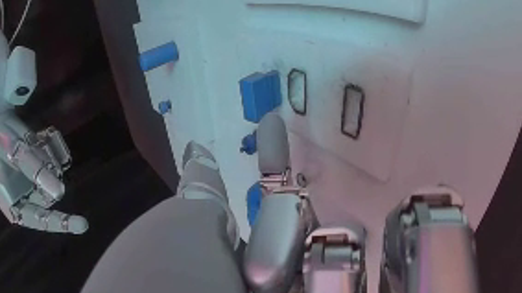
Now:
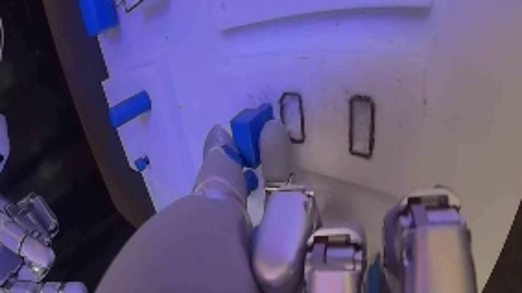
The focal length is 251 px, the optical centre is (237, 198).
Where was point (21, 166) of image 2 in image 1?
[45, 94]
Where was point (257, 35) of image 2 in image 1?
[276, 14]
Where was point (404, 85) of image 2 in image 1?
[392, 84]
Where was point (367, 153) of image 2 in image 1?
[355, 135]
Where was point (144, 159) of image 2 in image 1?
[167, 103]
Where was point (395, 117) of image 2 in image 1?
[381, 109]
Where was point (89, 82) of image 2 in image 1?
[120, 22]
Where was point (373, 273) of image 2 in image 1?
hidden
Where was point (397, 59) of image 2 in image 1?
[388, 61]
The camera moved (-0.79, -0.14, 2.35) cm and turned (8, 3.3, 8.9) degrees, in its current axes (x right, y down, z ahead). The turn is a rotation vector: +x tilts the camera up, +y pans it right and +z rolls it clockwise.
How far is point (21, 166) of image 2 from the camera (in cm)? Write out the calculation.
Match in image 1: (45, 94)
Lens distortion: too large to triangulate
Depth ≈ 81.1 cm
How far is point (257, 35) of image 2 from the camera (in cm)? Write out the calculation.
Match in image 1: (276, 14)
Lens distortion: too large to triangulate
Depth ≈ 12.4 cm
